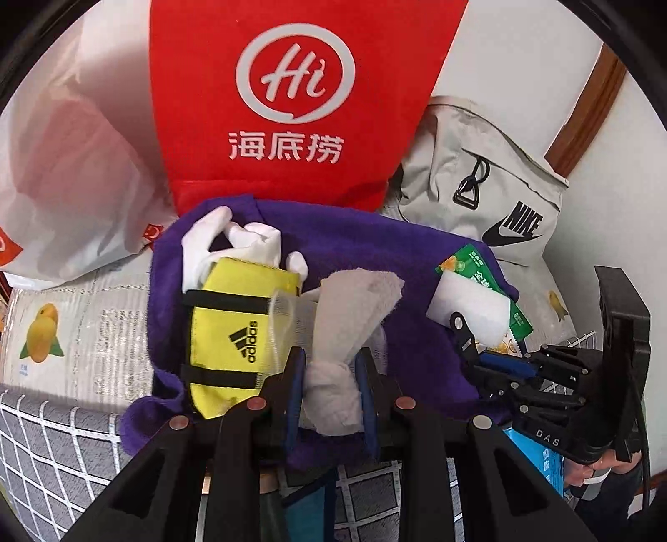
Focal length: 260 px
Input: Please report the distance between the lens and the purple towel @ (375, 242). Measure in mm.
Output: 258 mm.
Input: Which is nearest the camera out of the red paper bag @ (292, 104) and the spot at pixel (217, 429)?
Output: The spot at pixel (217, 429).
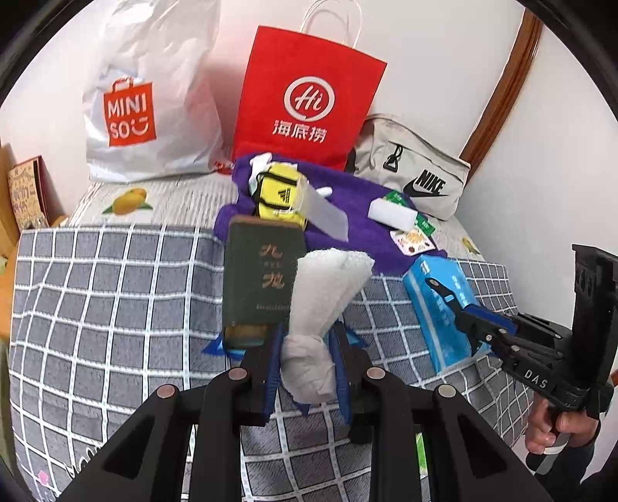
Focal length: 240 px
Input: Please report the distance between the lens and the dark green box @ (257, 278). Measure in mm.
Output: 193 mm.
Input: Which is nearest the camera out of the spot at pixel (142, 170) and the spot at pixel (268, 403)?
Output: The spot at pixel (268, 403).
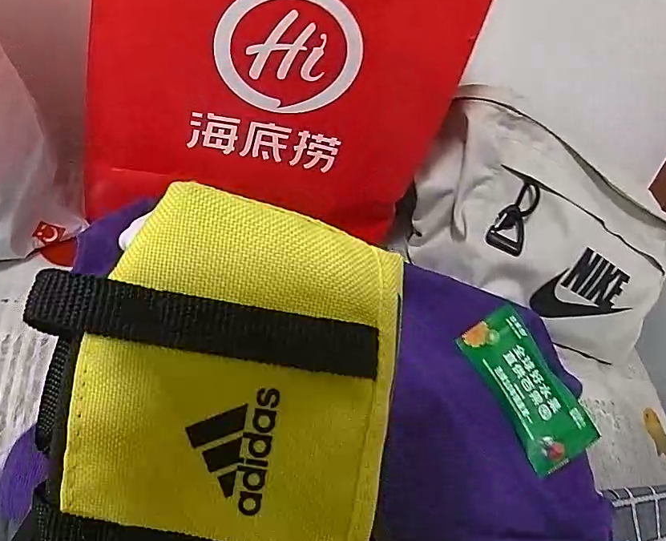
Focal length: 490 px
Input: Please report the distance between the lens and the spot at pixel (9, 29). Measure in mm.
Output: 276 mm.
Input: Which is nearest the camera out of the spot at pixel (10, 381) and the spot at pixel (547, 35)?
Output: The spot at pixel (10, 381).
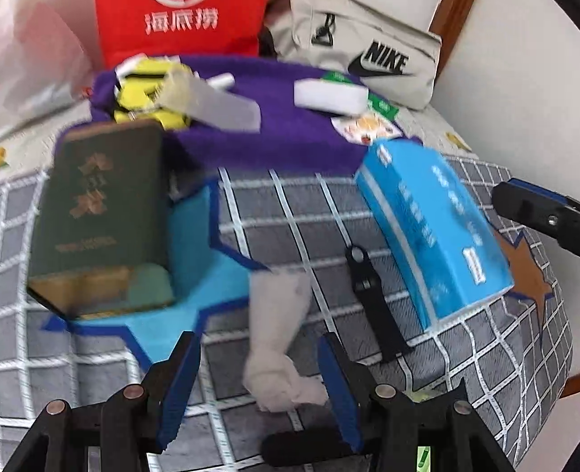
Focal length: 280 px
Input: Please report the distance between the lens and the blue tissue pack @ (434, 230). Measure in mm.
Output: 176 mm.
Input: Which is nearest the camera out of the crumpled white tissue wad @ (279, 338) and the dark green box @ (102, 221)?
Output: The dark green box.
